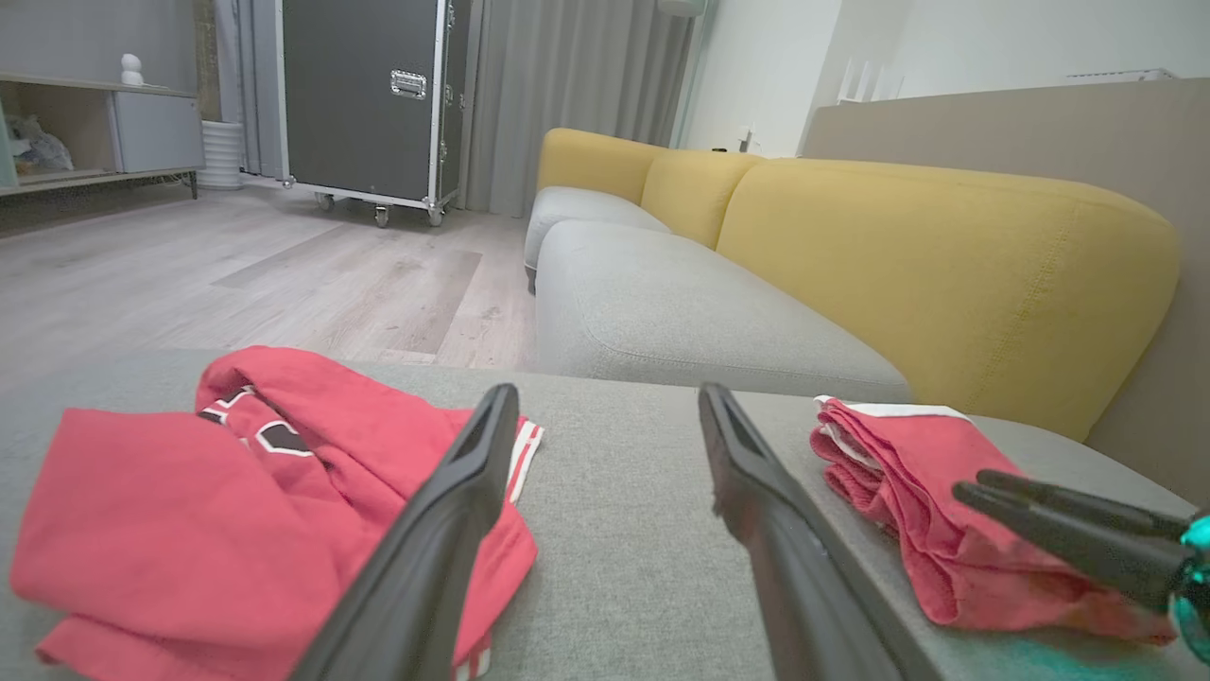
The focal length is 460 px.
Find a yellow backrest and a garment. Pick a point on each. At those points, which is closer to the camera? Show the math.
Yellow backrest: at (997, 275), depth ≈ 66.7 cm
Garment: at (203, 523), depth ≈ 17.3 cm
Compare the depths: 17.3 < 66.7
Closer: garment
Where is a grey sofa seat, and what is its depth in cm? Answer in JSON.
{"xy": [657, 315], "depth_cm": 70.2}
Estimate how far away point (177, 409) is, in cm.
28.7
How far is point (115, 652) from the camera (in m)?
0.141
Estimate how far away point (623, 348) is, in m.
0.624
